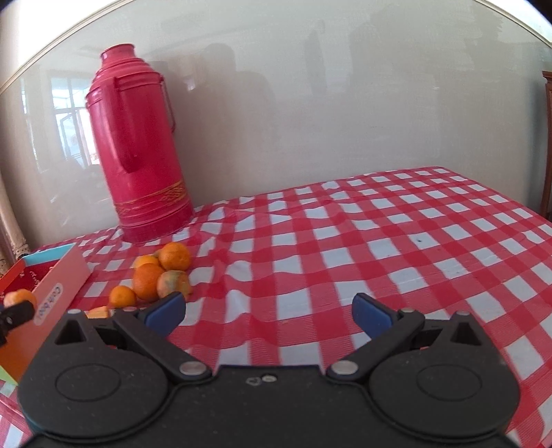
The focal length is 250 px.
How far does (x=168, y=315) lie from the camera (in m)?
0.11

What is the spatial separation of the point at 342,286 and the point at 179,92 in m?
0.49

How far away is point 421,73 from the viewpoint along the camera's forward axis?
448 mm

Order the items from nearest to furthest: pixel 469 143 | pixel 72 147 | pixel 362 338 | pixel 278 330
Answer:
pixel 362 338 < pixel 278 330 < pixel 72 147 < pixel 469 143

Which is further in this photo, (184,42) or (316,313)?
(184,42)

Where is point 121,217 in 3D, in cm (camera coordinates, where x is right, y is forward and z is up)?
(-26.9, 41.0, 3.0)

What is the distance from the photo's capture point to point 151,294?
24.6cm

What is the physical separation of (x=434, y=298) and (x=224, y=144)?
472mm

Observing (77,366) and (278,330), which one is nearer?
(77,366)

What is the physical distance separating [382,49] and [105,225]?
0.80 m

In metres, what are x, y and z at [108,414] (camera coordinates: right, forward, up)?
(-0.033, 0.034, -0.037)

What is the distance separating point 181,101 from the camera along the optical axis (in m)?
0.47

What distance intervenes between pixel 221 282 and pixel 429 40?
0.71 m

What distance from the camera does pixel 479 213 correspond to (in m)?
0.29

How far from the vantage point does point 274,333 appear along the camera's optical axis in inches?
7.84

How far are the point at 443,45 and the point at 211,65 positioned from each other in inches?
22.99

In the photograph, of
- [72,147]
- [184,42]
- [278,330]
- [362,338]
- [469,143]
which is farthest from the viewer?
[469,143]

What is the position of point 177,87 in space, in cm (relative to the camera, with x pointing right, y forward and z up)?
(-19.4, 45.2, 30.6)

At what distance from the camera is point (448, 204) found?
1.112ft

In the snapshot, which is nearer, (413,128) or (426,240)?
(426,240)

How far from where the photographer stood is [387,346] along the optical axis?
6.5cm

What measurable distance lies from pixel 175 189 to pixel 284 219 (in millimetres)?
200

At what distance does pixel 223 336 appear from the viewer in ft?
0.67
